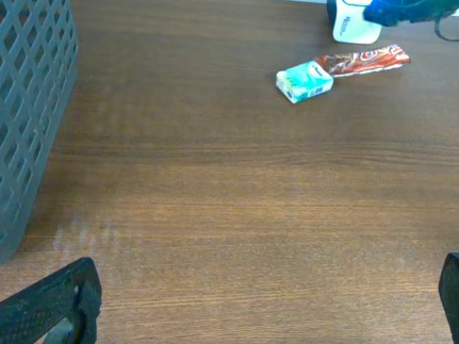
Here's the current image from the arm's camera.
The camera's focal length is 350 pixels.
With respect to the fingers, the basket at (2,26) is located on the left.
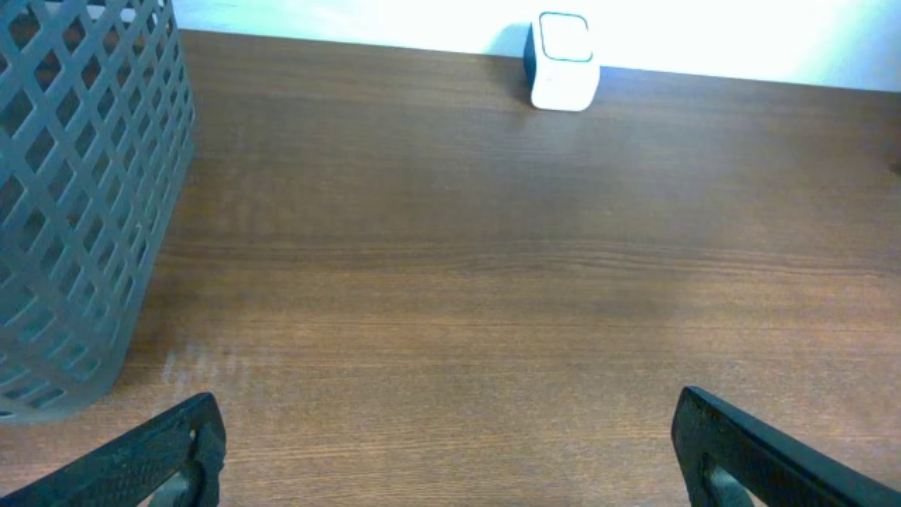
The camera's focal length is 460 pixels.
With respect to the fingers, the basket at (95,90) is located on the left.
